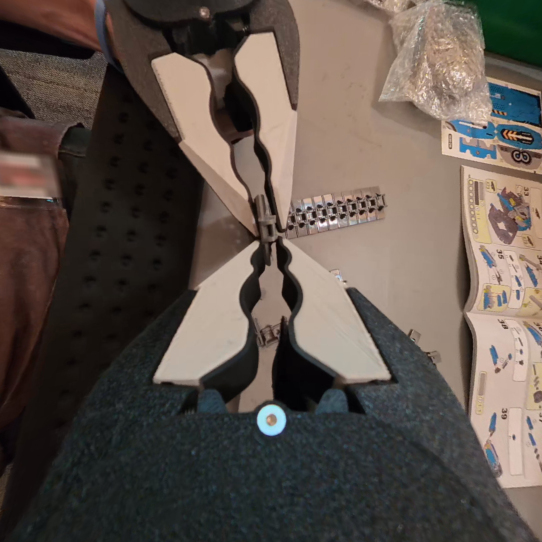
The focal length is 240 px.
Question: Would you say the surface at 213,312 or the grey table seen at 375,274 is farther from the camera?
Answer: grey table seen at 375,274

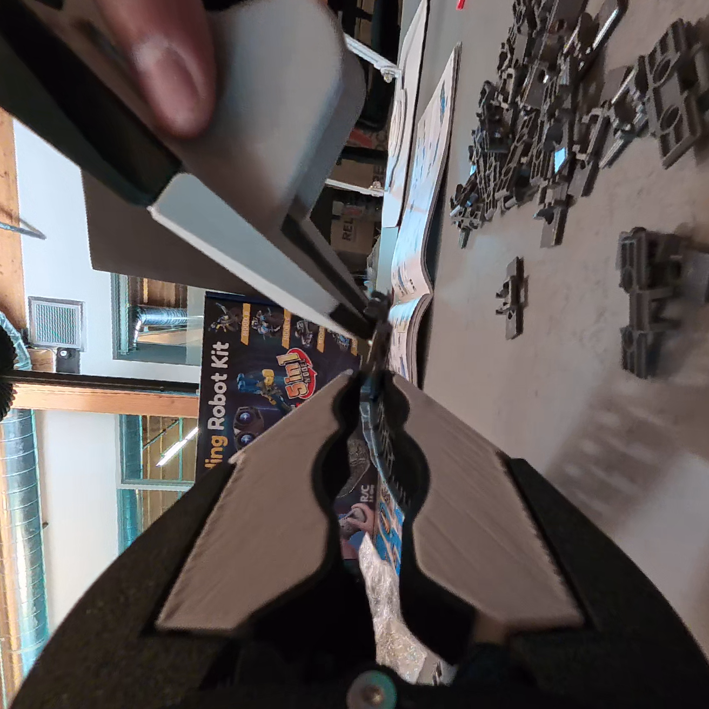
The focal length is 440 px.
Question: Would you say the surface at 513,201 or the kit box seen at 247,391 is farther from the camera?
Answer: kit box seen at 247,391

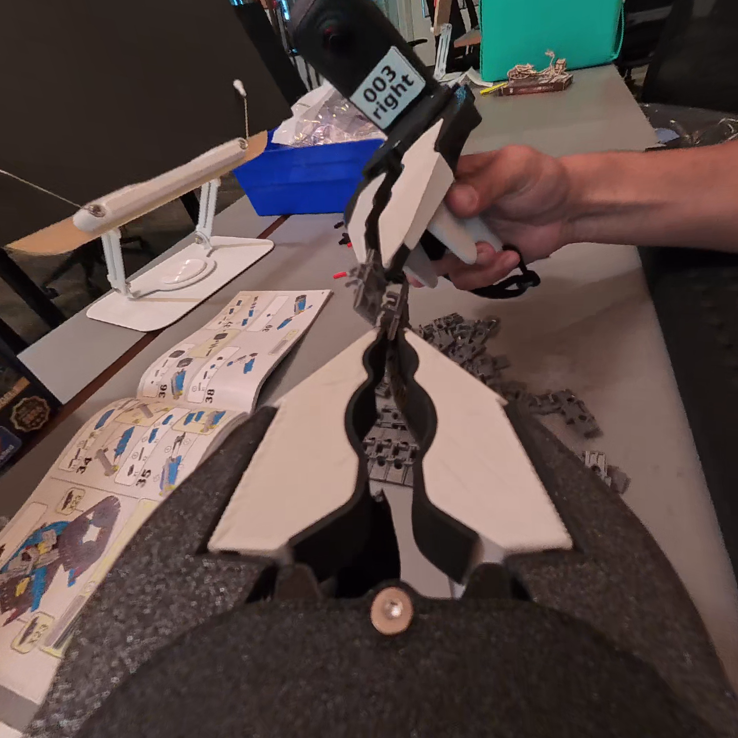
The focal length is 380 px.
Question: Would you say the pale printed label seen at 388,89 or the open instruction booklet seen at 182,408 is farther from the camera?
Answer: open instruction booklet

